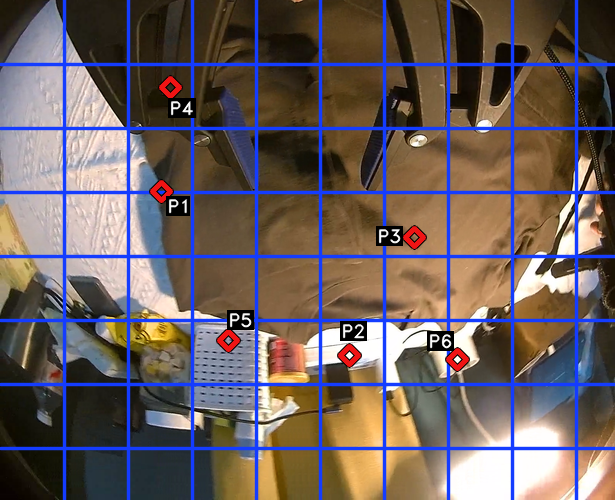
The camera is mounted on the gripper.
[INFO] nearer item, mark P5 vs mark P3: Mark P3.
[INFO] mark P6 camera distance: 14 in.
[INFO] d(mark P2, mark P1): 13 in.
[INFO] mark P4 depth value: 4 in.
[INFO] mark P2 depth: 13 in.
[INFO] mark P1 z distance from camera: 5 in.
